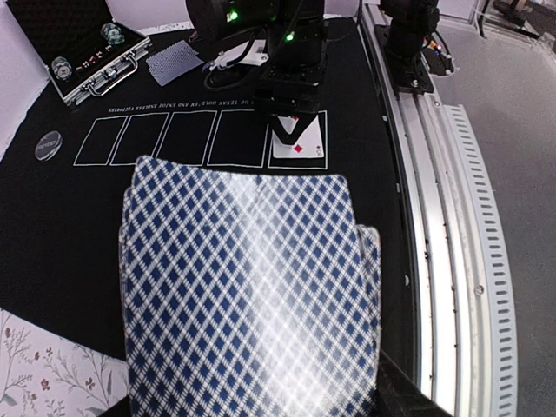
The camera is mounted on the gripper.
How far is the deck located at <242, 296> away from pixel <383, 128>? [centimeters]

35.0 centimeters

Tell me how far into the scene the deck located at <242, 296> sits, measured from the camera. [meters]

0.066 meters

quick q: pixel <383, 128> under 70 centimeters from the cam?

Yep

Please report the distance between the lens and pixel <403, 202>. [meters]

0.327 meters

